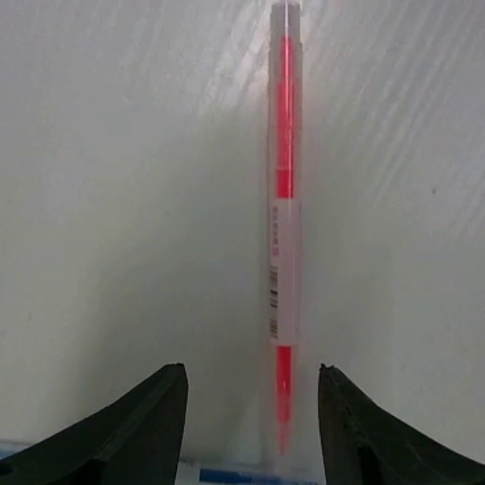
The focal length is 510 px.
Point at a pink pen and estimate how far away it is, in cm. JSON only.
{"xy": [284, 52], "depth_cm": 14.9}
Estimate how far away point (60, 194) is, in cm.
16.0
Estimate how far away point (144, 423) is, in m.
0.104
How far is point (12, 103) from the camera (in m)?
0.151
